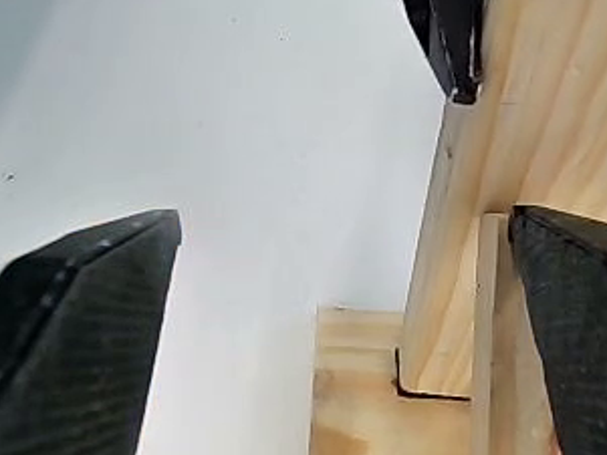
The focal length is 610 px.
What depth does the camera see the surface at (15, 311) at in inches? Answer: 2.6
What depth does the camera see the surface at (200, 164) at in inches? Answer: 11.3
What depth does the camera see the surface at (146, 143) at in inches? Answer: 11.4
